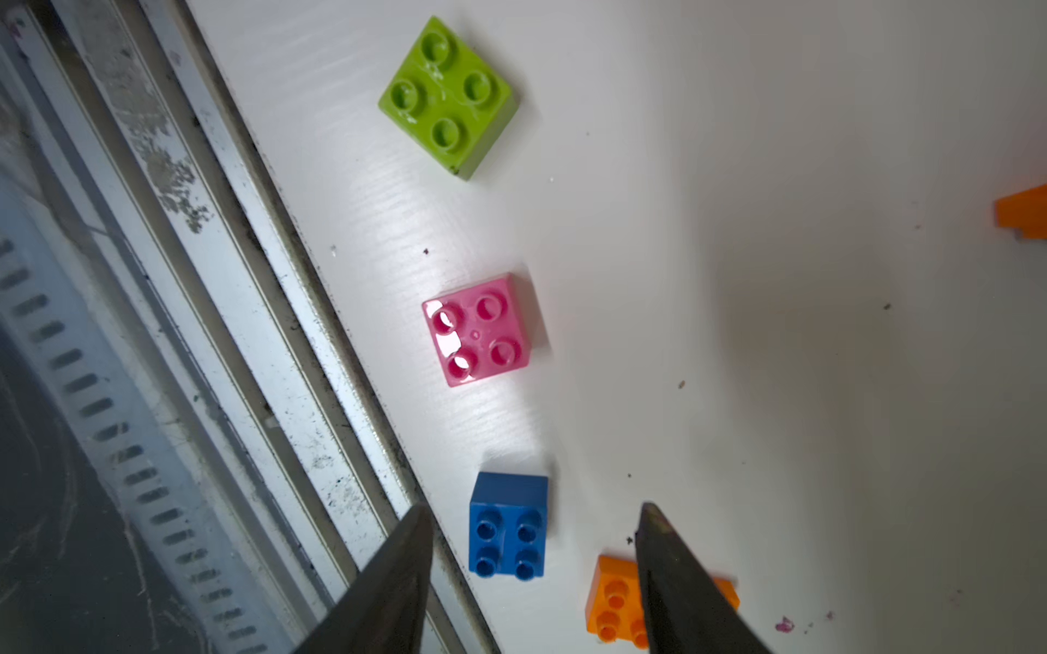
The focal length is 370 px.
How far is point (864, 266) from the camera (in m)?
0.15
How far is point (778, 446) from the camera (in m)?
0.17
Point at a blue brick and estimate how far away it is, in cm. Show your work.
Pixel: (510, 498)
Endpoints: (470, 524), (546, 529)
Size in the image = √((546 − 470)² + (529 − 524)²) = 76 px
True size ≈ 3.1 cm
Distance from the camera = focal length × true size / size in the image = 370 × 3.1 / 76 = 15.1 cm
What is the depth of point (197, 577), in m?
0.17
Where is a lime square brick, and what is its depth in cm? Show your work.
Pixel: (449, 101)
Endpoints: (413, 138), (482, 61)
Size in the image = √((482 − 413)² + (138 − 61)²) = 103 px
True size ≈ 3.3 cm
Distance from the camera = focal length × true size / size in the image = 370 × 3.3 / 103 = 11.9 cm
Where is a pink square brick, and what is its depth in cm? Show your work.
Pixel: (474, 321)
Endpoints: (466, 289), (490, 376)
Size in the image = √((490 − 466)² + (376 − 289)²) = 90 px
True size ≈ 3.1 cm
Distance from the camera = focal length × true size / size in the image = 370 × 3.1 / 90 = 12.7 cm
